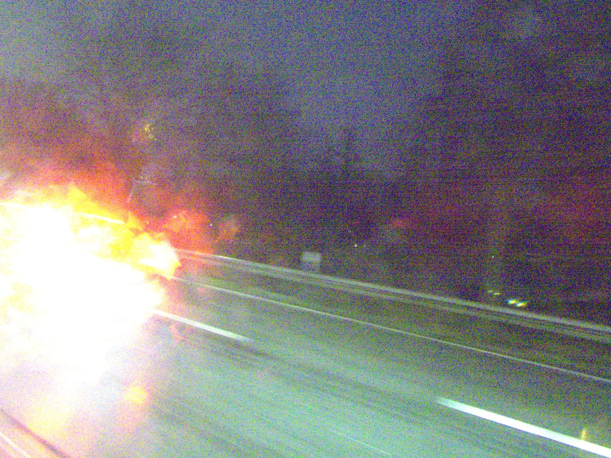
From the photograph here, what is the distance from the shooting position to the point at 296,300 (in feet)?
32.4

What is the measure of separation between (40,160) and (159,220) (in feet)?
69.5

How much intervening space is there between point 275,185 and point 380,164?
271 inches

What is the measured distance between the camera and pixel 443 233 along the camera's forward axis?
33.9 m

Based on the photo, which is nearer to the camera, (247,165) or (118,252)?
(118,252)

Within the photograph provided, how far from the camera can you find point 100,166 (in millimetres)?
27006

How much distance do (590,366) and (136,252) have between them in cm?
805

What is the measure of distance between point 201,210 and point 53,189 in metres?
12.7

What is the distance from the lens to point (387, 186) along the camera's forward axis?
1068 inches

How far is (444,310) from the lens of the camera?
7.95m

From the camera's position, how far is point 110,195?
2636 cm

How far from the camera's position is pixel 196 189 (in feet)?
68.1

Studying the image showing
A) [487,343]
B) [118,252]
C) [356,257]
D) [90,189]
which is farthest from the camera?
[90,189]

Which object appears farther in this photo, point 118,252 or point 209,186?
point 209,186

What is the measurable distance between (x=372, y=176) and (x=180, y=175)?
30198mm

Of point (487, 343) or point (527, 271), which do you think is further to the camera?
point (527, 271)

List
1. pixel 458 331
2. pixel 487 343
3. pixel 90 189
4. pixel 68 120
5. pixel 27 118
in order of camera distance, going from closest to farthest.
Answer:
pixel 487 343 → pixel 458 331 → pixel 90 189 → pixel 68 120 → pixel 27 118

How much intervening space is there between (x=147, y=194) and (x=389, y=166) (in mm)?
21864

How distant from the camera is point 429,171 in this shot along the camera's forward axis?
11060 millimetres

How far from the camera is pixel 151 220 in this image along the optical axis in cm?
1951

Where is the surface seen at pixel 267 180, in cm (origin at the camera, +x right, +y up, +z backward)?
(-169, 205, -1656)

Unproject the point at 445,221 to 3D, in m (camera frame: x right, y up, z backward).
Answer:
(12.31, 0.65, -33.81)

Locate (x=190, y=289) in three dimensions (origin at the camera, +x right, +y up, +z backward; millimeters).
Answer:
(-2979, -1506, -9608)
